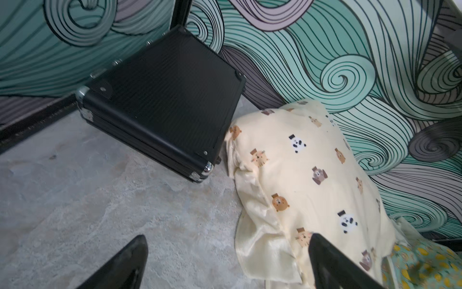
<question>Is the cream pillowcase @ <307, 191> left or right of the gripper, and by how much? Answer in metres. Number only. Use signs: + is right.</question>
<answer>+0.134</answer>
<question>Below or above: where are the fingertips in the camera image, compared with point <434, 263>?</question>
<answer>above</answer>
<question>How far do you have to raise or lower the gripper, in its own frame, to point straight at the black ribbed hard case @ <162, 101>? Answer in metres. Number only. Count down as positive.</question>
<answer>-0.031</answer>
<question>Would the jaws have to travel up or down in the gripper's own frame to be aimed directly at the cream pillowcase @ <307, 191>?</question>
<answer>down</answer>
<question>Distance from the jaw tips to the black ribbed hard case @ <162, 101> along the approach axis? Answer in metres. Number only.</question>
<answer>0.198</answer>
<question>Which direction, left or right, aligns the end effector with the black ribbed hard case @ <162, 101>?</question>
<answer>left</answer>
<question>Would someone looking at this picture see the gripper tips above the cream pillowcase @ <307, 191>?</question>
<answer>no</answer>
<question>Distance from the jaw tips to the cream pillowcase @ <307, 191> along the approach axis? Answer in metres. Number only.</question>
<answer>0.150</answer>
